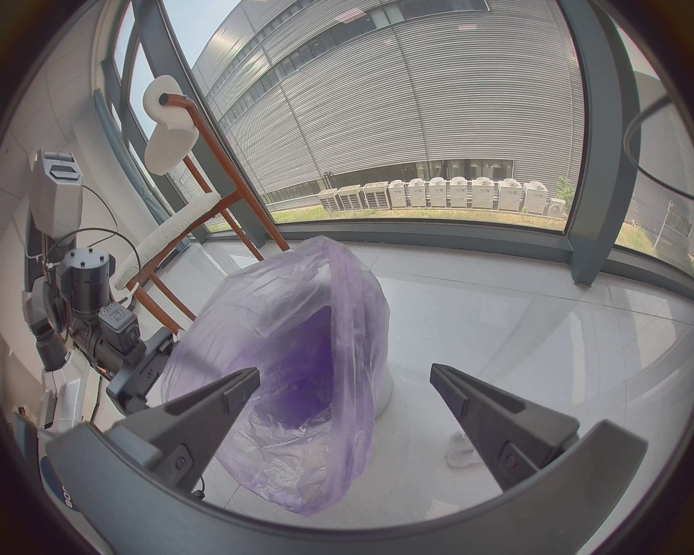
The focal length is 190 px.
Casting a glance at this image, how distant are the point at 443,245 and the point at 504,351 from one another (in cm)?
37.1

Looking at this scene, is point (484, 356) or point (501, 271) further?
point (501, 271)

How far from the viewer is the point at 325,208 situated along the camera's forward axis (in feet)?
2.783

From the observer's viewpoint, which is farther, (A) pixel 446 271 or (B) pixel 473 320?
(A) pixel 446 271

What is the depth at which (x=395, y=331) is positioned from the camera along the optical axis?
44.8cm

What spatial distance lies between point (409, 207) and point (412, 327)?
0.439 metres

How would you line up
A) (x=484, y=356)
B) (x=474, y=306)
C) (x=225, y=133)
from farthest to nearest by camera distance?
(x=225, y=133) → (x=474, y=306) → (x=484, y=356)

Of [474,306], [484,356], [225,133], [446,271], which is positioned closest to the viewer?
[484,356]

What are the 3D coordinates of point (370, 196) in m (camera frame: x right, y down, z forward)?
(0.095, -0.316, 0.693)

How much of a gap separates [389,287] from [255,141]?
88.5 centimetres

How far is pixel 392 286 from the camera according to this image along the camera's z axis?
1.801 feet

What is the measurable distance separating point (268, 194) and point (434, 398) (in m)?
1.133

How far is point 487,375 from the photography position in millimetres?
297

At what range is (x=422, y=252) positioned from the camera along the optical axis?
59.9 cm

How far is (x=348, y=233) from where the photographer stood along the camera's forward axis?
763mm

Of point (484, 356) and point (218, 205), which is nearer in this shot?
point (484, 356)

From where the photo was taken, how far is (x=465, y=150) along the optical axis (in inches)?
16.16

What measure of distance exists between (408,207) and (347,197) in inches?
10.08

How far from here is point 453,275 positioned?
1.623ft

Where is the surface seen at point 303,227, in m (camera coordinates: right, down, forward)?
(-0.220, -0.263, 0.938)

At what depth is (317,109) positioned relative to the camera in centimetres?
49.8

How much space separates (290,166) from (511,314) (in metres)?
0.958

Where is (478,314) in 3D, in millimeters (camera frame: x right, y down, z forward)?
(322, 87, 392)
